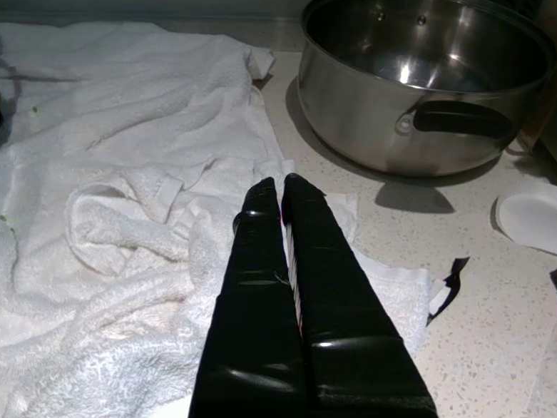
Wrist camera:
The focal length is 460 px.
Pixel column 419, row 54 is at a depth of 0.545m.
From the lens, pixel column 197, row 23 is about 0.638m away.
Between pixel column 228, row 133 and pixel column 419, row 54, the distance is 0.248m.
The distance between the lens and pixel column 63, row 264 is 0.347m.
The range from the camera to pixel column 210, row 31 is 0.626m.
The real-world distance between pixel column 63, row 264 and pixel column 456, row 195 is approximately 0.352m.
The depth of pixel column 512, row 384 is 0.318m.
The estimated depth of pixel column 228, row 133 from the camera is 0.473m.
